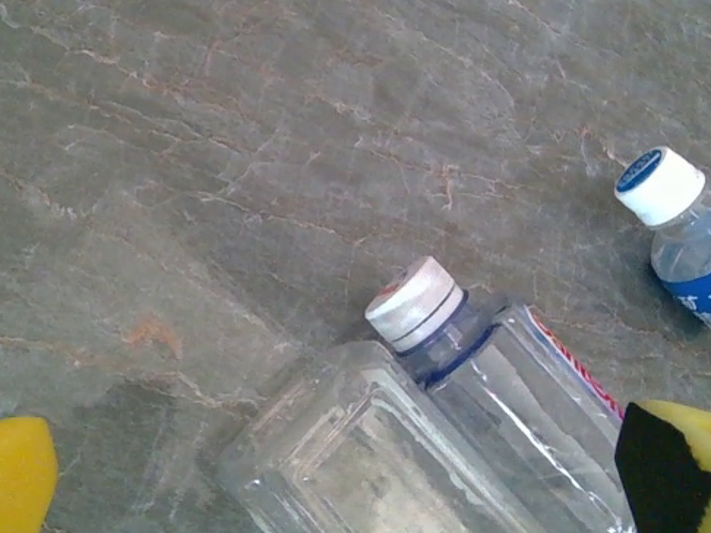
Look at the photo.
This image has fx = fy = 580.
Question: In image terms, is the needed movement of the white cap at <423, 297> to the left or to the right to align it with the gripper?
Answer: left

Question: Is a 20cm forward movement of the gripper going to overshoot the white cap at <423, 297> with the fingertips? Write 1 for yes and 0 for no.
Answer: 1

